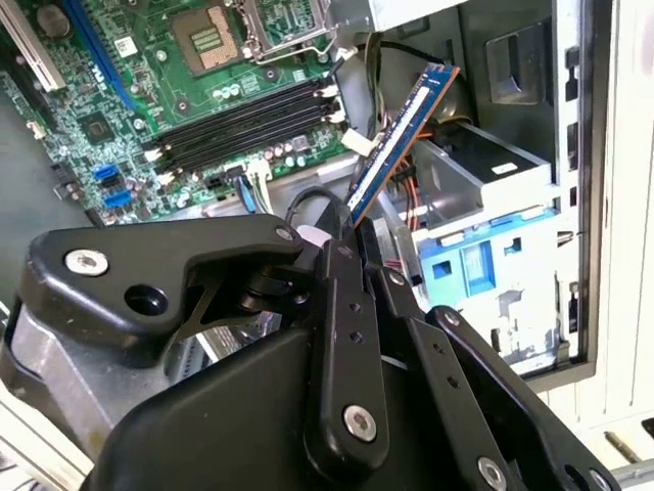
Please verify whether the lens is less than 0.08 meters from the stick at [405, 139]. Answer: No
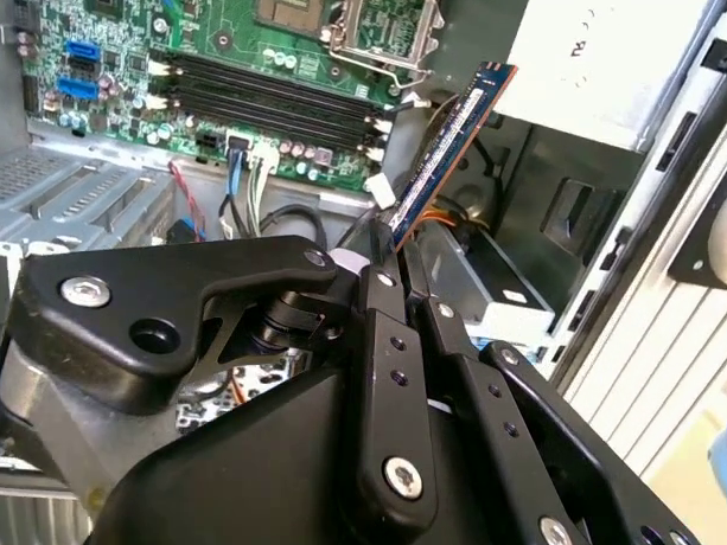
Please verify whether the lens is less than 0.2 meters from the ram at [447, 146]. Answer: Yes
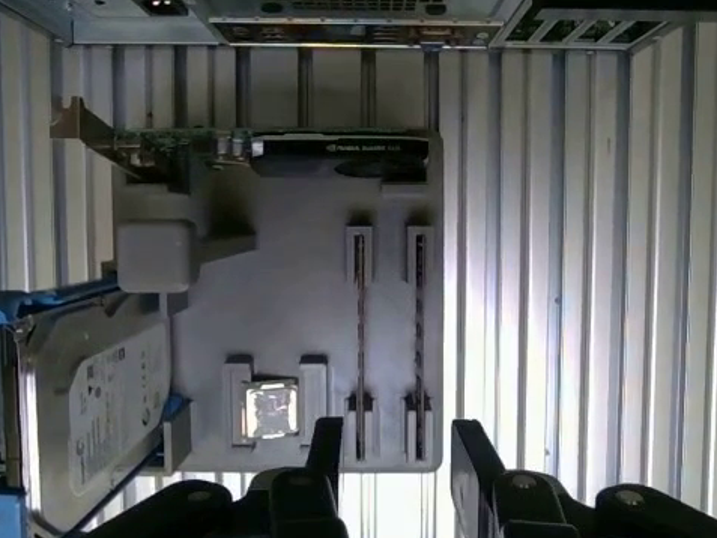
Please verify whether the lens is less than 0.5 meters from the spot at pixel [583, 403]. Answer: Yes
